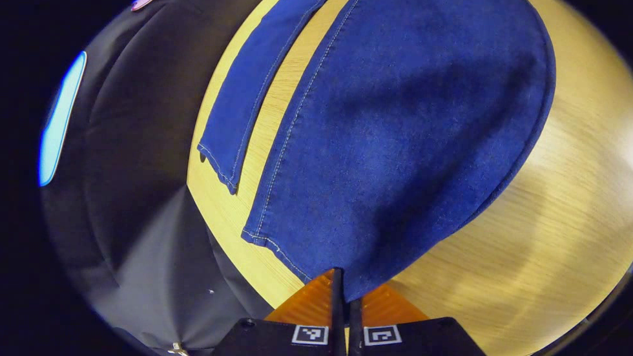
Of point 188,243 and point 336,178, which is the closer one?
point 336,178

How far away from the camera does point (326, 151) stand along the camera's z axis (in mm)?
147

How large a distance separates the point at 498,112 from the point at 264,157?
0.207m

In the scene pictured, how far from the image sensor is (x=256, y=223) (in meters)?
0.212

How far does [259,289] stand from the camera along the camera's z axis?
0.757ft

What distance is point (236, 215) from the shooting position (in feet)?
0.861

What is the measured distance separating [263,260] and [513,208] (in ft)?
0.782

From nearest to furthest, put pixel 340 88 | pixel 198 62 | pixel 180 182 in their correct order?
pixel 340 88, pixel 198 62, pixel 180 182

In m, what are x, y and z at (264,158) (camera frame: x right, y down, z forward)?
(-0.056, -0.023, 0.216)

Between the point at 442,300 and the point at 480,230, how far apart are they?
5.7 centimetres

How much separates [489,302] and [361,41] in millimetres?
223

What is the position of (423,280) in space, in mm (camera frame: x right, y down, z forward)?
(63, 72, 100)

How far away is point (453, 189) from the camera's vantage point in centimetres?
8.4

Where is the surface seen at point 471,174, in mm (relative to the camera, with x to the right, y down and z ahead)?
(72, -2, 76)

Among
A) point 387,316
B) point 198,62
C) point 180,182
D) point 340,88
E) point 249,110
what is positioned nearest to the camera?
point 387,316

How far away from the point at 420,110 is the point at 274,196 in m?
0.148

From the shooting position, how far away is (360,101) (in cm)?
12.6

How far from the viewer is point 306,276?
0.159 metres

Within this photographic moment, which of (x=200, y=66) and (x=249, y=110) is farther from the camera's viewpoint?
(x=200, y=66)

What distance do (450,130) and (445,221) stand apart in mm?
53

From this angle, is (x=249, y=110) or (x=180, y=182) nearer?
(x=249, y=110)

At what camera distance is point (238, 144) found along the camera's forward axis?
25.5 cm

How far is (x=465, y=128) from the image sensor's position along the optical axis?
0.078m
